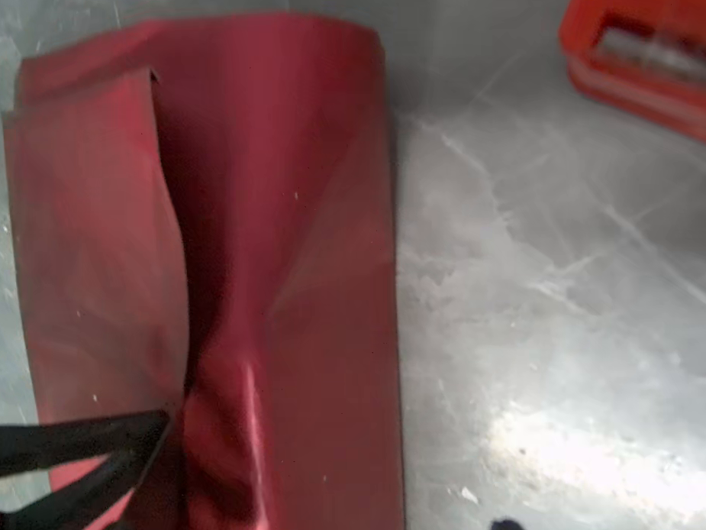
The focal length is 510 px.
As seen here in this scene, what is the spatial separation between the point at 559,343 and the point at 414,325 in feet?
0.15

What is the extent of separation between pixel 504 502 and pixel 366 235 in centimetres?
9.7

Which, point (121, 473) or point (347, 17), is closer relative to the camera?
point (121, 473)

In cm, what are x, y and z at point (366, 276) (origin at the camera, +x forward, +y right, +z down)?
(15.9, 0.4, 0.3)

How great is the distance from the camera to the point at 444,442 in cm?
18.6

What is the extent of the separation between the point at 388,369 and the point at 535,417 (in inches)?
1.84

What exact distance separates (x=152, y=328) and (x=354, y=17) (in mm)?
116

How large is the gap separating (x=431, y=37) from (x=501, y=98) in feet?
0.09

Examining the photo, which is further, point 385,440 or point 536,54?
point 385,440

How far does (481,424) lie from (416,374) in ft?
0.09

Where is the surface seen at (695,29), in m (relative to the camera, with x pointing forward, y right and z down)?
(0.074, 0.046, -0.030)

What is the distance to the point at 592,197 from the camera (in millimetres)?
146

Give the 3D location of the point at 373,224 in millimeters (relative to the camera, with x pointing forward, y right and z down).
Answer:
(158, 6, -12)

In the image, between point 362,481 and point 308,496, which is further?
point 362,481

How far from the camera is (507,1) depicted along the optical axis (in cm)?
14.7

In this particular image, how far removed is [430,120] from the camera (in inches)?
6.53

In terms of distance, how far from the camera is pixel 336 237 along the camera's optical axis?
14.5 centimetres

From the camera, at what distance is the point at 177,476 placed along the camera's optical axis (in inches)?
5.76

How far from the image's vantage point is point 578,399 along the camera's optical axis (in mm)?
159

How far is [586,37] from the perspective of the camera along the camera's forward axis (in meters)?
0.08

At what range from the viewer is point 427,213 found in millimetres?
173
